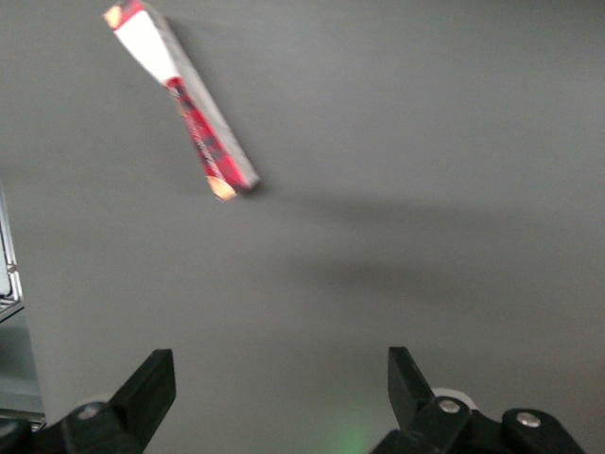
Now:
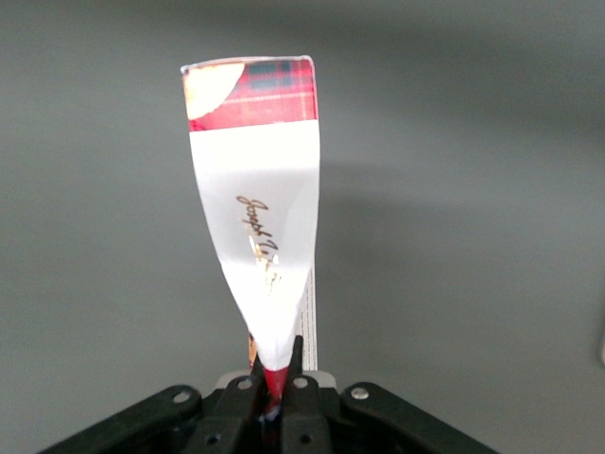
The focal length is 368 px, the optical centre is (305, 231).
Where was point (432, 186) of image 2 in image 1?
[473, 63]
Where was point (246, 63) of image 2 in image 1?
moved
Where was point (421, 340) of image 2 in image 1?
[455, 230]
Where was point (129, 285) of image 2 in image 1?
[176, 170]
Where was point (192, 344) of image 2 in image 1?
[233, 230]
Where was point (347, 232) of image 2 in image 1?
[384, 113]
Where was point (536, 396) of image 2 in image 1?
[573, 292]
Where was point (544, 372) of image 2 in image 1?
[583, 266]
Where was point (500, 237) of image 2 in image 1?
[544, 118]
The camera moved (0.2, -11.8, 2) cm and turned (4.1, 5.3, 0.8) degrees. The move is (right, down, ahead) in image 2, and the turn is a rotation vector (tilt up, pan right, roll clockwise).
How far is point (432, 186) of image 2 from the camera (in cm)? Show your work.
Match in image 1: (473, 63)
Lens distortion: small
Corrected for the turn = (473, 63) rotated by (-4.1, -5.3, -0.8) degrees = (427, 97)
Shift in y = 97 - 186 = -89 px
Pixels from centre = 97 - 231 = -134 px
Depth = (focal length · move down - pixels from centre · move ahead) / shift = (368 · (-11.8) - (-134) · 2) / (-89) = (-4342.4 - (-268)) / (-89) = -4074.4 / (-89) = 45.8 cm
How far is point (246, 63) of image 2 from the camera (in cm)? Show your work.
Match in image 1: it moved, so can't triangulate
Depth by eye ≈ 11.5 cm
